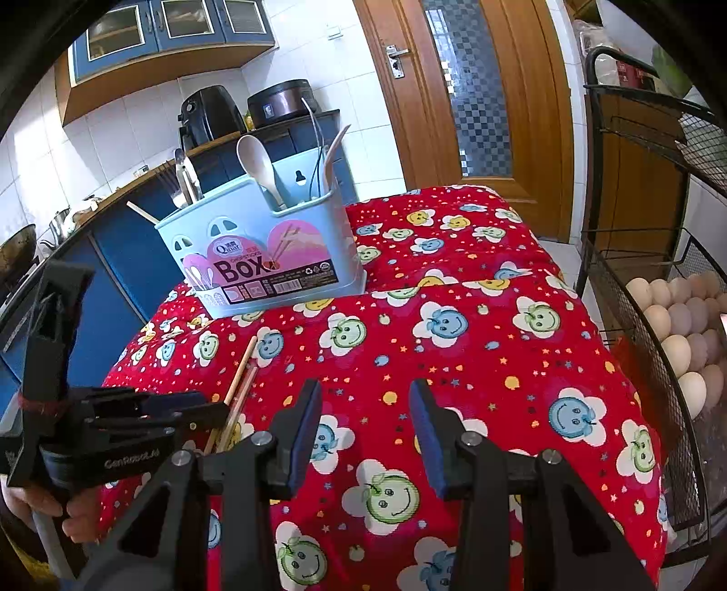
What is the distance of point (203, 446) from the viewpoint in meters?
0.168

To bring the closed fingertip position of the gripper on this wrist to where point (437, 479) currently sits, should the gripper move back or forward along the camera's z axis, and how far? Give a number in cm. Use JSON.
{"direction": "back", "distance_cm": 6.0}

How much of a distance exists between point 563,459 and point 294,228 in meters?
0.225

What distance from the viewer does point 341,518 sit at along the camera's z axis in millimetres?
115

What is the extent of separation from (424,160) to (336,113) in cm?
52.1

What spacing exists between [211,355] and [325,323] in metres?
0.121

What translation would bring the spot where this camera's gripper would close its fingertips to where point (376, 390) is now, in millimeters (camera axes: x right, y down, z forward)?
(7, 11, 43)

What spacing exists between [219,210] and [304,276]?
0.319ft

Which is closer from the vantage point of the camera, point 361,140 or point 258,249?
point 258,249

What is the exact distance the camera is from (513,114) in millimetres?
854

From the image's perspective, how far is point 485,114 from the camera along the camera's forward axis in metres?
0.913

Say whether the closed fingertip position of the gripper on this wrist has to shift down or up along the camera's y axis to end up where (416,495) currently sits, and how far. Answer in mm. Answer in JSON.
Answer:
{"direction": "down", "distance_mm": 52}

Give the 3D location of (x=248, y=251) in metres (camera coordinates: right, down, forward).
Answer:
(-0.100, -0.056, 0.223)

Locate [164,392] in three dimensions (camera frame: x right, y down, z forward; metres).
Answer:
(-0.206, 0.079, 0.226)

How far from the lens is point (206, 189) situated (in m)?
0.672

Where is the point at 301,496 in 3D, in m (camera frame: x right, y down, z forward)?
(-0.035, 0.101, 0.130)

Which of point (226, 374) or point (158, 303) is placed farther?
point (158, 303)

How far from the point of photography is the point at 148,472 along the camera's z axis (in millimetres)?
89

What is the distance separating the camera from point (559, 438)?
0.106 meters

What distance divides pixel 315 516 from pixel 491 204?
0.398 m

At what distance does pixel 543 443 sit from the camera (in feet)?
0.356

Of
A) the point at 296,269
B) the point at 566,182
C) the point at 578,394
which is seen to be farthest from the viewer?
the point at 566,182

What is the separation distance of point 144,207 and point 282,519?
75.2cm

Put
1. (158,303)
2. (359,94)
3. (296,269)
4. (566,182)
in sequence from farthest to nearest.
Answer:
(359,94)
(566,182)
(158,303)
(296,269)

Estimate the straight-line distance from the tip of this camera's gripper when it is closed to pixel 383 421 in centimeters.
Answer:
3.7

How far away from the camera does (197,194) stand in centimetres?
24.7

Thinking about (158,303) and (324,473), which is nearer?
(324,473)
